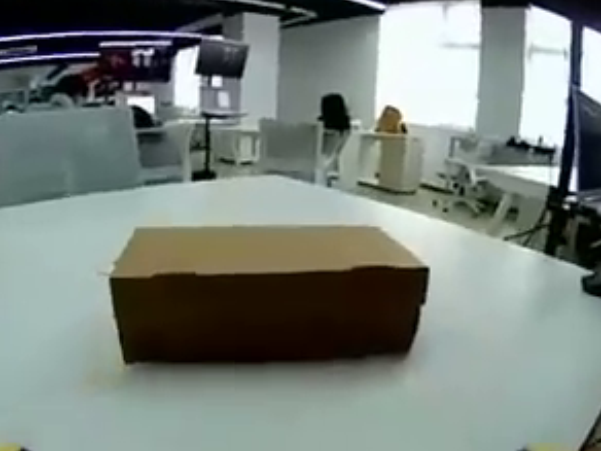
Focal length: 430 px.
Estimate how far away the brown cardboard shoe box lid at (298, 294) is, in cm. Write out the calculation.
Real size ≈ 30.2 cm
Opposite edges: (112, 294), (425, 294)
Size in pixels = 425 - 112 = 313 px
Depth = focal length · real size / size in pixels = 430 · 30.2 / 313 = 41.5 cm
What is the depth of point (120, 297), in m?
0.38
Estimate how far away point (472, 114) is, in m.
4.83
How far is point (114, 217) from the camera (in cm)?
90.8
